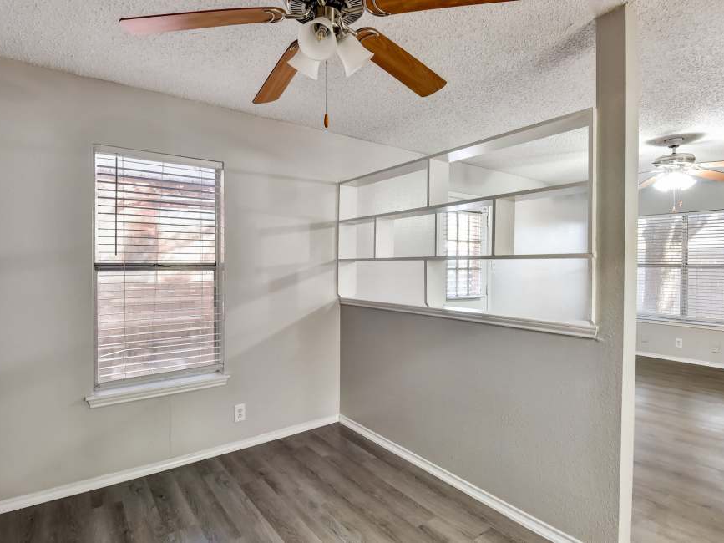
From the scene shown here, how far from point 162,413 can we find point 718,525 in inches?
125

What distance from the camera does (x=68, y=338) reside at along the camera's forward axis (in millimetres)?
2331

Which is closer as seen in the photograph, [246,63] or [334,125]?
[246,63]

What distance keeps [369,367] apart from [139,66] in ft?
8.15

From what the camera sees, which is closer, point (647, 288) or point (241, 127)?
point (241, 127)

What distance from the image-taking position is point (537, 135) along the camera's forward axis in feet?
6.75

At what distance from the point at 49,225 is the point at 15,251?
22 cm

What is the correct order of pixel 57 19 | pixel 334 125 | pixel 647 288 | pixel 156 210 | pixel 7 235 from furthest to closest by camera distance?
pixel 647 288 > pixel 334 125 > pixel 156 210 > pixel 7 235 > pixel 57 19

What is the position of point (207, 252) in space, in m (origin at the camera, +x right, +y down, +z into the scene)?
(-1.08, -0.13, 2.84)

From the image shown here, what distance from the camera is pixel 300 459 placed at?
2812 millimetres

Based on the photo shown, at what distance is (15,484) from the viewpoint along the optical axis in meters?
2.19

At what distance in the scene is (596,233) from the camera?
1.82 metres

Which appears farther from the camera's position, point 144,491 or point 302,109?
point 302,109

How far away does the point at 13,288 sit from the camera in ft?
7.16

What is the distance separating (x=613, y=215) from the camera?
1.78m

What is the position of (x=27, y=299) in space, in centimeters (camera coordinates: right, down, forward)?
(-185, 16, 222)

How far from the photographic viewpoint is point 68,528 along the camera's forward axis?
2037mm

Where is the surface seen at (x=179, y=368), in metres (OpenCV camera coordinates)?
(-1.23, 0.66, 2.74)

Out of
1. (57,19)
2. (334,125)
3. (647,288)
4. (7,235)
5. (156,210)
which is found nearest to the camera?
(57,19)

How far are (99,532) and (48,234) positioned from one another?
1.60 metres

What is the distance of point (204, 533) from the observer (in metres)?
2.03

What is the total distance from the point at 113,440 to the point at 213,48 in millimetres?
2339

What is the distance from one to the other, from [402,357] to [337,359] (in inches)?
30.2
